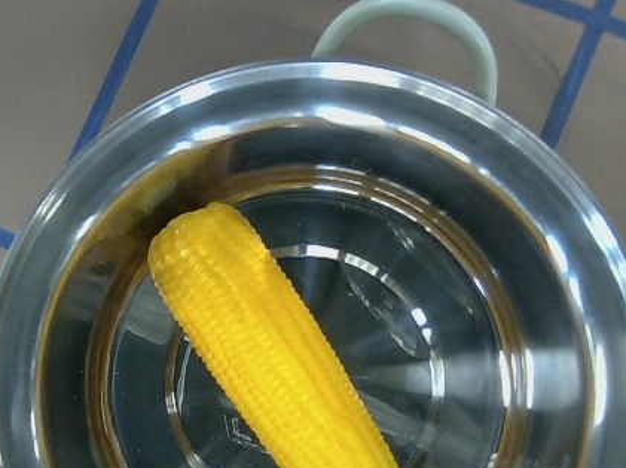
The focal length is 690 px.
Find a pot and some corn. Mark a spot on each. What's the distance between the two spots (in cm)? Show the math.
Pot: at (461, 272), depth ≈ 30.5 cm
Corn: at (253, 332), depth ≈ 28.3 cm
Difference across the image ≈ 9.7 cm
Depth difference = 30.5 − 28.3 = 2.2 cm
Distance = √(difference across the image² + depth difference²) = √(9.7² + 2.2²) = 9.9 cm
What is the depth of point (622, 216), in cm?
36.6
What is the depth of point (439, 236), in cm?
30.4
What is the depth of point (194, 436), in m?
0.338
